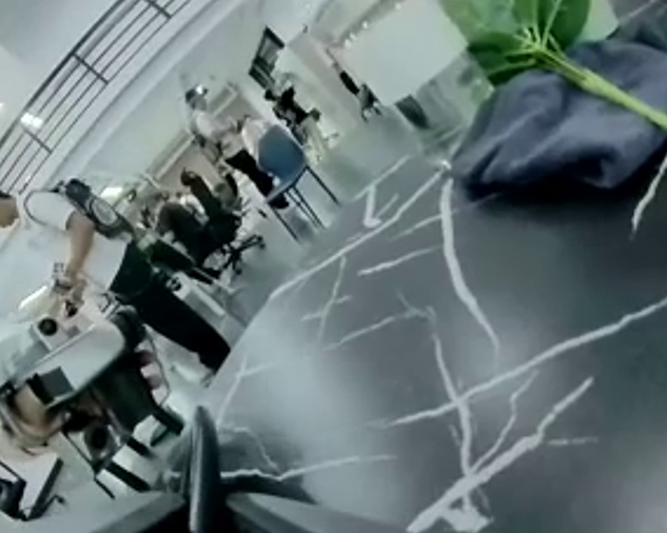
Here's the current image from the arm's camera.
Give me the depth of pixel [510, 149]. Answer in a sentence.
The camera is 21 cm from pixel [510, 149].

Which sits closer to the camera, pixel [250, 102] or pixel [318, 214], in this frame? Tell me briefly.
Going with pixel [318, 214].

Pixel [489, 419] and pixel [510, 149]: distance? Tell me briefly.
Roughly 15 cm.

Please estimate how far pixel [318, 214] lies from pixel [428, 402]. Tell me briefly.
~286 cm

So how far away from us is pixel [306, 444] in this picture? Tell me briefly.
Approximately 17 cm.

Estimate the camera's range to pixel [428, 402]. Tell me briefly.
14 cm from the camera.

